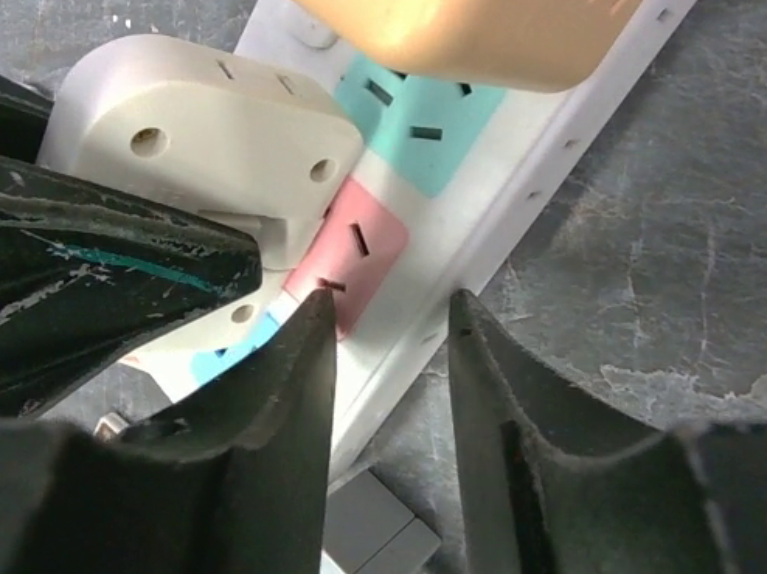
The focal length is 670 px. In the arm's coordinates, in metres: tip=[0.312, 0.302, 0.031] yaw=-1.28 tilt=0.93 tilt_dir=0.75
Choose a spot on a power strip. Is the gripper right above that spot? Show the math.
Power strip: at (465, 224)
Spot straight below the gripper: (393, 302)
Error right in the image ≈ 0.019 m
Error up in the image ≈ 0.019 m
Image right, in the arm's axes = (cos(yaw), sin(yaw)) = (cos(-1.28), sin(-1.28)) = (0.287, -0.958)
Image up, in the arm's axes = (-sin(yaw), cos(yaw)) = (0.958, 0.287)
Move = error right × image right + error up × image up = 0.019 × (0.287, -0.958) + 0.019 × (0.958, 0.287) = (0.024, -0.013) m
Goal = tip + move = (0.312, 0.302) + (0.024, -0.013) = (0.336, 0.289) m
Length of the move = √(0.024² + (-0.013)²) = 0.027 m
Lined up (within 0.02 m)? 0.027 ≥ 0.02, so no
